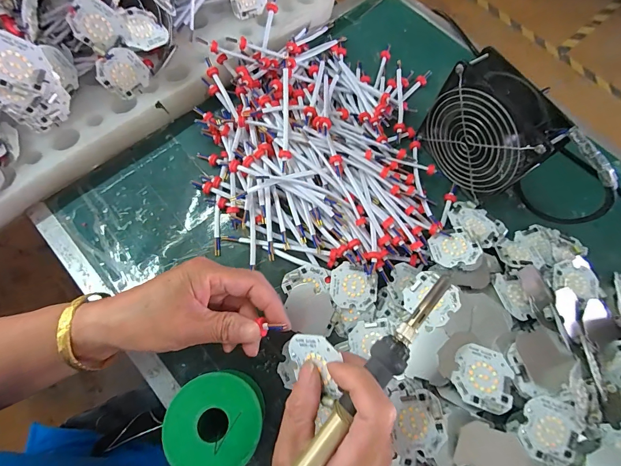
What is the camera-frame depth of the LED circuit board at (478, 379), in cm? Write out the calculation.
Opposite edges: (482, 346), (482, 410)
True size across the view ≈ 5.2 cm
Apparent size = 410 - 346 = 64 px
Focal length ≈ 320 px
Distance from the camera = focal length · true size / apparent size = 320 · 5.2 / 64 = 26.0 cm
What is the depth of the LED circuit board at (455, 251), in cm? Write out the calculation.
Opposite edges: (429, 250), (483, 250)
True size across the view ≈ 5.5 cm
Apparent size = 483 - 429 = 54 px
Distance from the camera = focal length · true size / apparent size = 320 · 5.5 / 54 = 32.6 cm
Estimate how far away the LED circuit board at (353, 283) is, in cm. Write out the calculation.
Opposite edges: (348, 262), (348, 309)
True size across the view ≈ 4.8 cm
Apparent size = 309 - 262 = 47 px
Distance from the camera = focal length · true size / apparent size = 320 · 4.8 / 47 = 32.7 cm
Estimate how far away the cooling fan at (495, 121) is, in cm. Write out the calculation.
Opposite edges: (456, 64), (543, 162)
True size across the view ≈ 13.9 cm
Apparent size = √((543 - 456)² + (162 - 64)²) = 131 px
Distance from the camera = focal length · true size / apparent size = 320 · 13.9 / 131 = 34.0 cm
